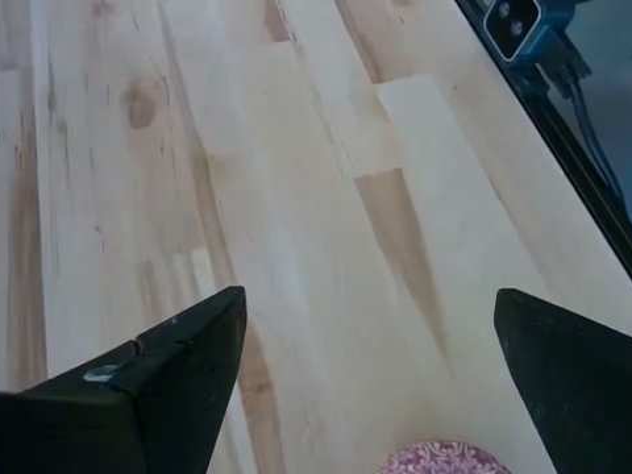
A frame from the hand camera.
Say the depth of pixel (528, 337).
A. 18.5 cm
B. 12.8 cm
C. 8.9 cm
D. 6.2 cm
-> C
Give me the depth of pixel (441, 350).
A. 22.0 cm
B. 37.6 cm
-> A
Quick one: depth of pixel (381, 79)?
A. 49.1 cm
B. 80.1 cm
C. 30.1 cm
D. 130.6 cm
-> C
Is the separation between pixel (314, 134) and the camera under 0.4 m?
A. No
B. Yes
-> B
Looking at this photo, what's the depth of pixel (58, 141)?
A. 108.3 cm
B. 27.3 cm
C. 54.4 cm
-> B
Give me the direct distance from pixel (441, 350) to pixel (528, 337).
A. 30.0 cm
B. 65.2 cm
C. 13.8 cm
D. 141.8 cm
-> C
